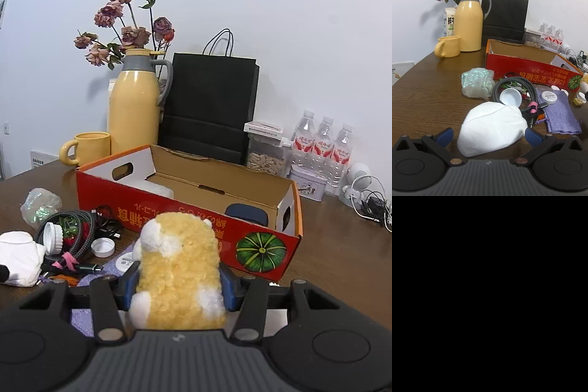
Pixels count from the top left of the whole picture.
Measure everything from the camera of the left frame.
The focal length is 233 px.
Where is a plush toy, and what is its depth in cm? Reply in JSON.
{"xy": [179, 270], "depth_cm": 10.1}
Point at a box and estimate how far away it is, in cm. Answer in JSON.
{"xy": [260, 236], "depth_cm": 24.9}
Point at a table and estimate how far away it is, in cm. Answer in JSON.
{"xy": [351, 261], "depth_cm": 31.7}
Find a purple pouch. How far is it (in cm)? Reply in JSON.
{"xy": [82, 317], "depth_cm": 18.6}
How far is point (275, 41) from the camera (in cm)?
51.6
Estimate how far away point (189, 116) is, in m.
0.63
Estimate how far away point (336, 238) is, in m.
0.38
